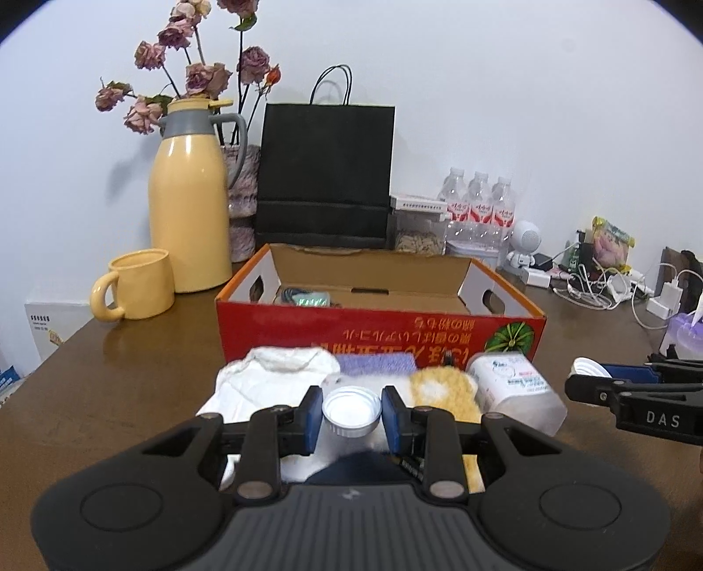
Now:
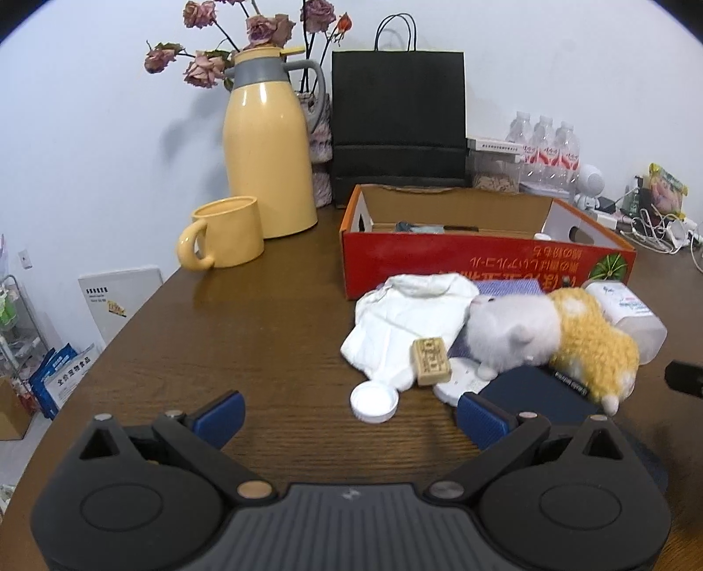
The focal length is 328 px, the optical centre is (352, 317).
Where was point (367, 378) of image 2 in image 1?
hidden
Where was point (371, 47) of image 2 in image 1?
[307, 100]
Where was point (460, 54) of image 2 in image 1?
[392, 108]
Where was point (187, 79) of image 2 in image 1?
[126, 124]
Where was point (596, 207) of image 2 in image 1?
[531, 264]
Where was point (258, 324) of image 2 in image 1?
[143, 381]
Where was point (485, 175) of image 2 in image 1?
[408, 235]
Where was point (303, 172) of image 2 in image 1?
[219, 228]
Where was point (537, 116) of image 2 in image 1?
[472, 172]
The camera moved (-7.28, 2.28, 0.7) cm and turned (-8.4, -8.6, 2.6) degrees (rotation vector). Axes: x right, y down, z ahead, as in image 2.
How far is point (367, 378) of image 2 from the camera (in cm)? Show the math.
Match in image 1: hidden, so can't triangulate
Estimated depth ≈ 23.3 cm
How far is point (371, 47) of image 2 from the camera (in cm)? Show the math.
Match in image 1: (307, 100)
Lens distortion: too large to triangulate
Estimated depth ≈ 52.5 cm
